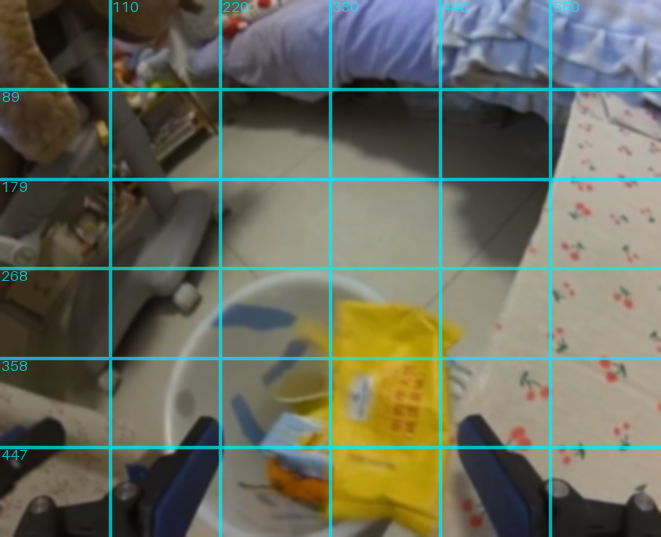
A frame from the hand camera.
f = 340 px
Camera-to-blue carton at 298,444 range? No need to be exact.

~262mm

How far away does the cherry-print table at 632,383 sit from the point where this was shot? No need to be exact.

~112mm

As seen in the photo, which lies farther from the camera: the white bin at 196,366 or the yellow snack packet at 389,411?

the white bin

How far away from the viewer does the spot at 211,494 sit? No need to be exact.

~180mm

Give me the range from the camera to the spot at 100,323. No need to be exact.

~723mm

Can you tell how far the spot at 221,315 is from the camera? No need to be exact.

~245mm

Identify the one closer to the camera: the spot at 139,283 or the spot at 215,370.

the spot at 215,370

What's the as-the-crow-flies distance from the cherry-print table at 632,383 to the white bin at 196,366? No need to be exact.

~284mm

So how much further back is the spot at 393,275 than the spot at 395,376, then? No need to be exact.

~432mm

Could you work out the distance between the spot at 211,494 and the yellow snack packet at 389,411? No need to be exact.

~139mm

